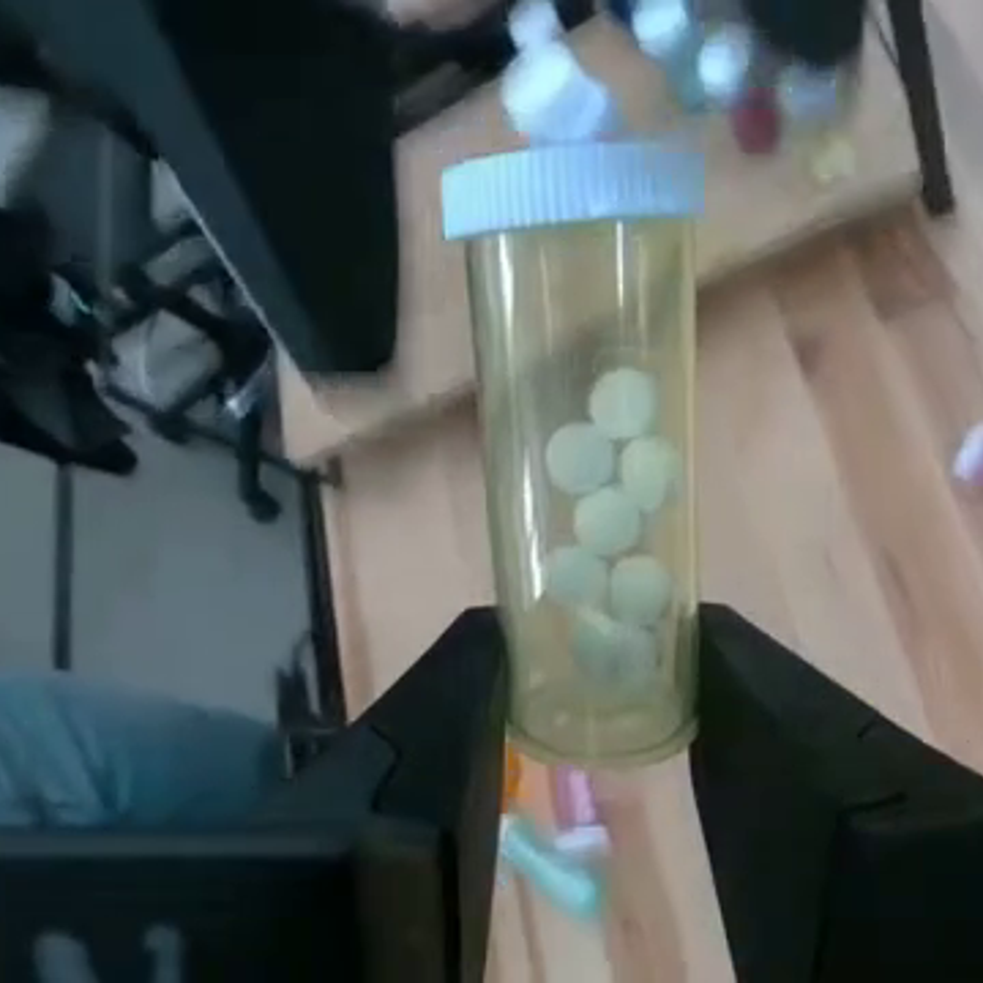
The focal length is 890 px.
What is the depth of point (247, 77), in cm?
10.2
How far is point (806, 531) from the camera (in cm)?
43.2
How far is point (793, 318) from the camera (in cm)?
46.5
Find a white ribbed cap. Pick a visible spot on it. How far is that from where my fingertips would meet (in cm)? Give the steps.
Where the fingertips would meet: at (585, 646), depth ≈ 10.9 cm
White ribbed cap: at (569, 181), depth ≈ 8.1 cm
Ahead = object depth − fingertip depth = 8.1 − 10.9 = -2.8 cm
Right of the fingertips ≈ -0.4 cm
Down from the fingertips ≈ -4.8 cm
Straight-line distance = √(ahead² + right² + down²) = √((-2.8)² + (-0.4)² + (-4.8)²) = 5.6 cm
